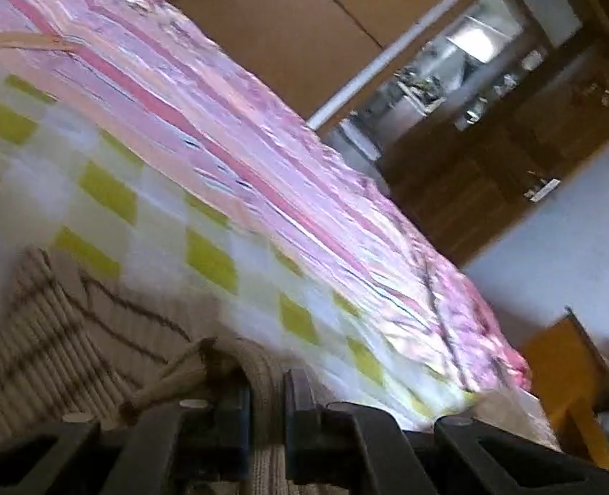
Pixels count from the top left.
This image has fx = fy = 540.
Where in the image do you see a pink striped cover, and how far from the camera (in metres)?
=> <207, 102>, 0.8 m
Which is more close to camera, the spot at <64, 335> or the spot at <67, 471>?
=> spot at <67, 471>
